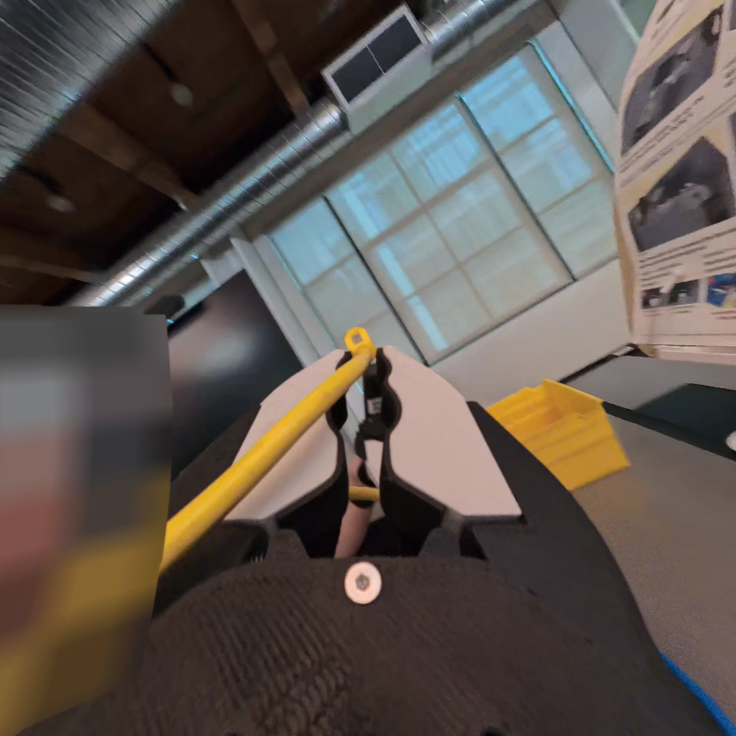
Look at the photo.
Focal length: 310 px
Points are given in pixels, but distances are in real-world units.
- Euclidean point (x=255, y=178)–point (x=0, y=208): 1.9 m
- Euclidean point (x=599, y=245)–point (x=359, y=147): 2.4 m
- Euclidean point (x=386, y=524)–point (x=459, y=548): 0.6 m
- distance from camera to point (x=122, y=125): 2.3 m
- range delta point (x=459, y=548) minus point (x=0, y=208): -2.2 m
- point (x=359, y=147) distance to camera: 2.9 m
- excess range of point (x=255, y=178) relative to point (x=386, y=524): 1.8 m
